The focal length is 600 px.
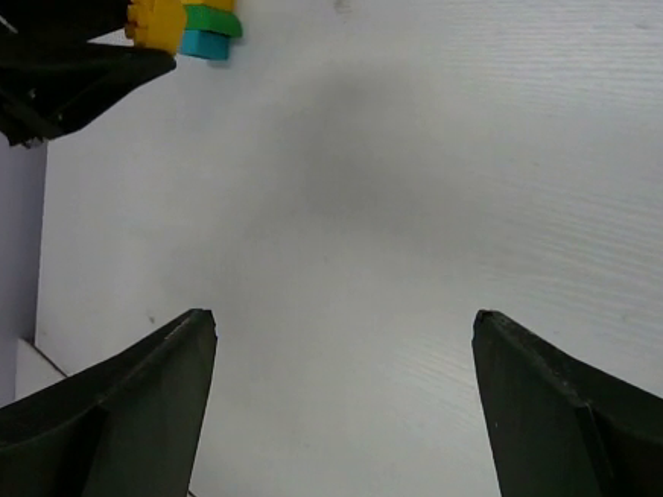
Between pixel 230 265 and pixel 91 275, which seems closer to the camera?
pixel 230 265

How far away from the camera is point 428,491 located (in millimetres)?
376

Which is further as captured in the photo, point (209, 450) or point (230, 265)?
point (209, 450)

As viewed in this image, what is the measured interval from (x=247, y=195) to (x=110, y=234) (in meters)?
0.24

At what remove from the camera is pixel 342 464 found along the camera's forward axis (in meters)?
0.43

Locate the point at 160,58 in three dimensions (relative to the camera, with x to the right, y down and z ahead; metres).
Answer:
(-0.098, -0.109, 0.341)

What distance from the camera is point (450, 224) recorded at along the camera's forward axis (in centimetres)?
35.6

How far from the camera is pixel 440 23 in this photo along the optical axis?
355mm

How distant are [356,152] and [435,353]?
142 millimetres

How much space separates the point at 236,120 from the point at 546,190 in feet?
0.89

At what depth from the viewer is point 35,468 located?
67mm

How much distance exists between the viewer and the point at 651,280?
281 mm

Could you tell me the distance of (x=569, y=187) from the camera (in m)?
0.31

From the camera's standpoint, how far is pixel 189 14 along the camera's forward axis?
0.48m

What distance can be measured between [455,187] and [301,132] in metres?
0.14

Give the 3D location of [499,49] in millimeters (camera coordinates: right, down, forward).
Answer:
(94, -111, 329)

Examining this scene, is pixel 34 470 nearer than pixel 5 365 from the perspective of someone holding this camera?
Yes

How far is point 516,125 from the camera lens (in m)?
0.33

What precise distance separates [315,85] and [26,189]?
542 millimetres

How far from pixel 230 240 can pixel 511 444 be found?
1.347ft

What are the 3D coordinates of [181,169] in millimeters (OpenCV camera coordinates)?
(-137, -73, 550)

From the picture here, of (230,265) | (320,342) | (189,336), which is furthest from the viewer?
(230,265)

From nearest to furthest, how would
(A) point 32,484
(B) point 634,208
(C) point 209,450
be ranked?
(A) point 32,484 < (B) point 634,208 < (C) point 209,450
